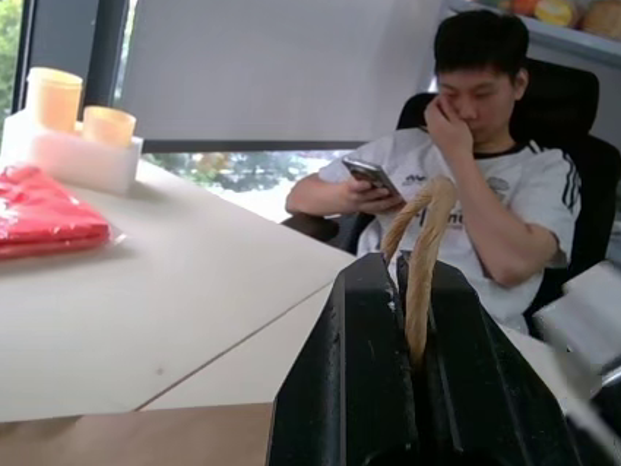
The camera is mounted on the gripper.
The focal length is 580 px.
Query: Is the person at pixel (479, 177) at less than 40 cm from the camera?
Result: no
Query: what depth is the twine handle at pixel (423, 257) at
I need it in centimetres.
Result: 7.5 cm
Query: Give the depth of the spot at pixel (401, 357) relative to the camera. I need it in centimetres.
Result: 6.5 cm
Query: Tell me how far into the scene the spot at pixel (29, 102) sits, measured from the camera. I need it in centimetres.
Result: 69.4 cm
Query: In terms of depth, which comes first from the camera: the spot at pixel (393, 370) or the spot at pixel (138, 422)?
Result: the spot at pixel (393, 370)
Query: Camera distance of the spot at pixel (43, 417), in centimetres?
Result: 33.9 cm
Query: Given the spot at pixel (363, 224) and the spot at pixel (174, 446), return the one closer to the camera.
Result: the spot at pixel (174, 446)
